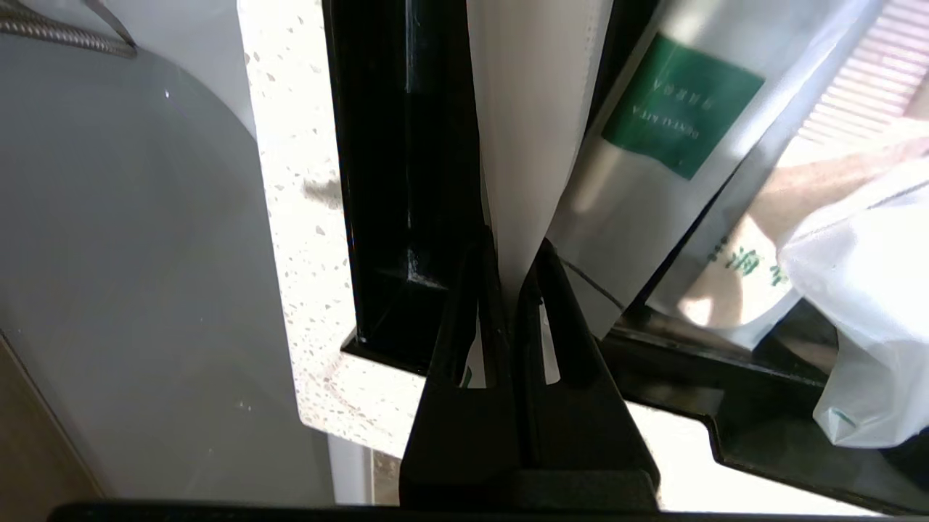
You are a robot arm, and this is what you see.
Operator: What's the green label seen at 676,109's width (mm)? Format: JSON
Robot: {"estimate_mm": 27}
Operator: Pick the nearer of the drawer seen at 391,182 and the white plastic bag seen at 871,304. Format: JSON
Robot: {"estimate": "white plastic bag"}
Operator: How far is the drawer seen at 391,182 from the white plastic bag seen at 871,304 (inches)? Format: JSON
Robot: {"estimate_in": 5.5}
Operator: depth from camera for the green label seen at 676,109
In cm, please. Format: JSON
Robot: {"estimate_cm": 11.7}
